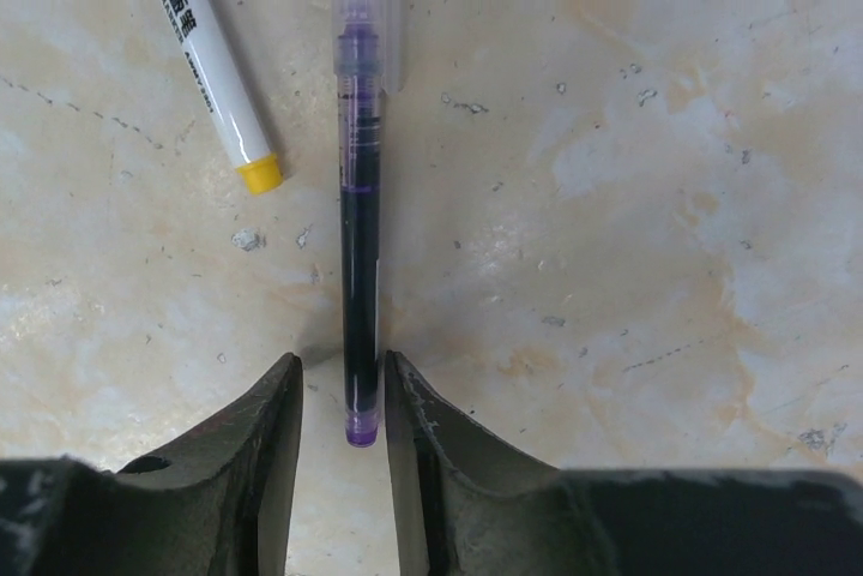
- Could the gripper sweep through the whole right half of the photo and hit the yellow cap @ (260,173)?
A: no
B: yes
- A
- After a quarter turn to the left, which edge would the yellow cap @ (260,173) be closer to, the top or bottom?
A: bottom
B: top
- A
